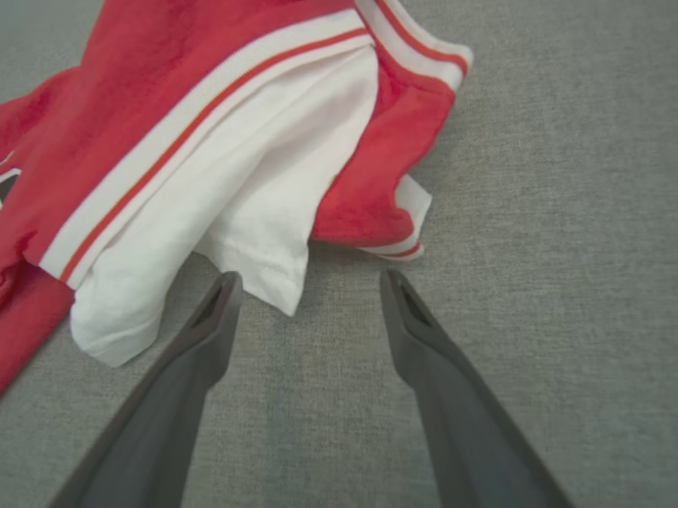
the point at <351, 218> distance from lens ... 4.2 inches
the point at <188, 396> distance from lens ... 2.7 inches
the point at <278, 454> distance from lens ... 4.8 inches
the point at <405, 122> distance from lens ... 4.6 inches
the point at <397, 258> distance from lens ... 4.8 inches
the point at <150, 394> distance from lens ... 2.4 inches
